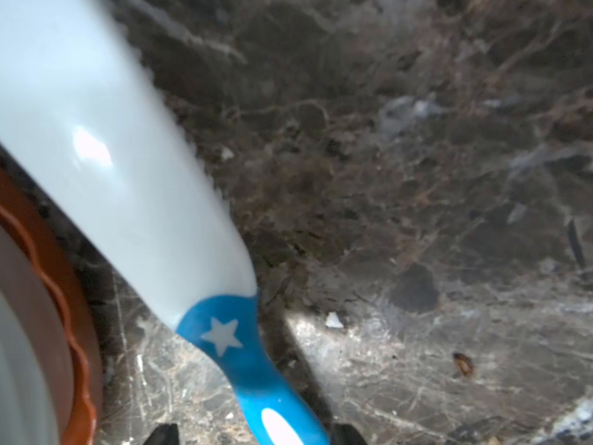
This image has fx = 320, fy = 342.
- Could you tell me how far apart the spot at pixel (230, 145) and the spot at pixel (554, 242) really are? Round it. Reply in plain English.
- The 3D distance between the spot at pixel (230, 145) and the spot at pixel (554, 242) comes to 4 inches.
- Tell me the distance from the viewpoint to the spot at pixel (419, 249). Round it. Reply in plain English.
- Seen from the camera, the spot at pixel (419, 249) lies at a depth of 5 inches.
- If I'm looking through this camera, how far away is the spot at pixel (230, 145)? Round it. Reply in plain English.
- Judging by eye, the spot at pixel (230, 145) is 4 inches from the camera.
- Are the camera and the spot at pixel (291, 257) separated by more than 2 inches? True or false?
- true
